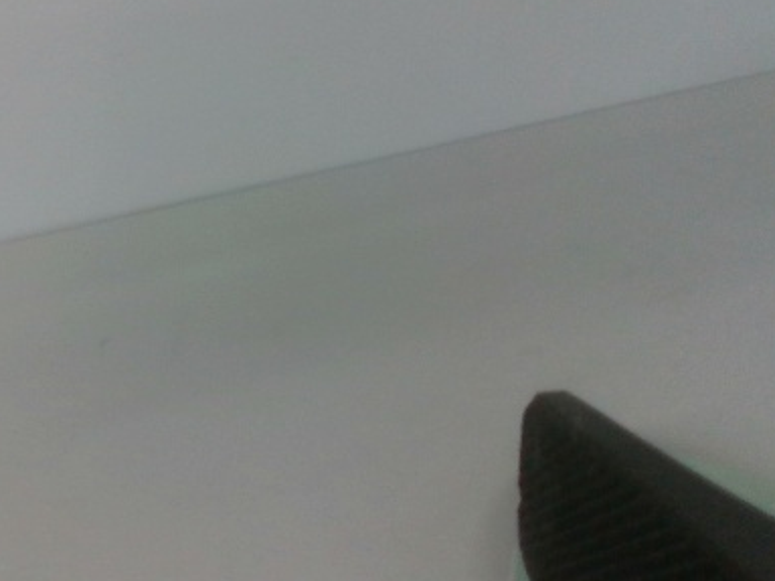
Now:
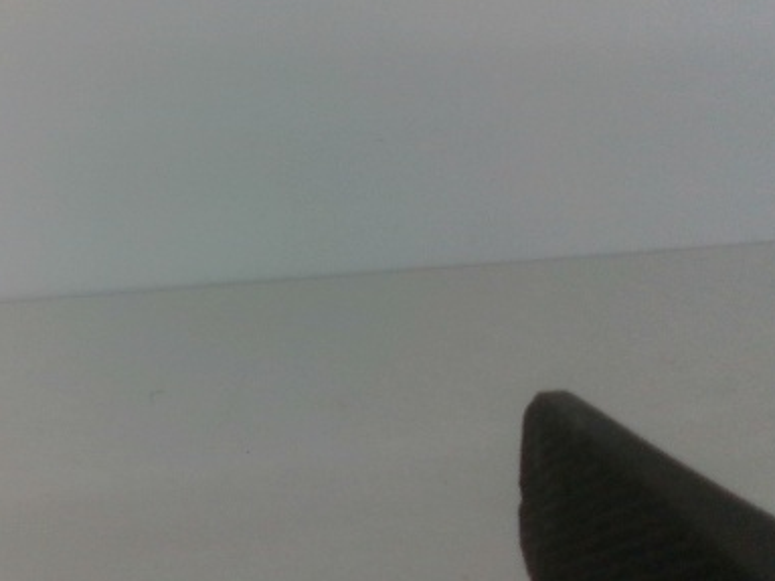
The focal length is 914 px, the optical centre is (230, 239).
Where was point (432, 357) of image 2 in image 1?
[360, 264]
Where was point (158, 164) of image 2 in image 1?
[73, 111]
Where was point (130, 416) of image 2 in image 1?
[82, 370]
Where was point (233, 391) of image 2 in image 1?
[176, 329]
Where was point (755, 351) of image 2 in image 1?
[661, 214]
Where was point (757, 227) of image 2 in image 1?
[668, 77]
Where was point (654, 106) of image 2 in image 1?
out of view
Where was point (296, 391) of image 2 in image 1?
[235, 321]
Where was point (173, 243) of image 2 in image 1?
[100, 179]
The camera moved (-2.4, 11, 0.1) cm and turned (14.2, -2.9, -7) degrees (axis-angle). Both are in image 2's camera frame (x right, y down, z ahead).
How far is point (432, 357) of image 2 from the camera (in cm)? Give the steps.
Match in image 1: (360, 264)
Lens distortion: small
Corrected for the turn = (360, 264) rotated by (-14.2, 2.9, 7) degrees = (395, 518)
Disparity in y = 518 - 357 = 161 px
Pixels from centre = 518 - 239 = 279 px
Depth = (focal length * move down - pixels from centre * move ahead) / disparity = (914 * 11 - 279 * 0.1) / 161 = (10054 - 27.9) / 161 = 10026.1 / 161 = 62.3 cm
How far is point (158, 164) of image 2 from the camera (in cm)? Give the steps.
Match in image 1: (73, 111)
Lens distortion: small
Corrected for the turn = (73, 111) rotated by (-14.2, 2.9, 7) degrees = (124, 323)
Disparity in y = 323 - 164 = 159 px
Pixels from centre = 323 - 239 = 84 px
Depth = (focal length * move down - pixels from centre * move ahead) / disparity = (914 * 11 - 84 * 0.1) / 159 = (10054 - 8.4) / 159 = 10045.6 / 159 = 63.2 cm
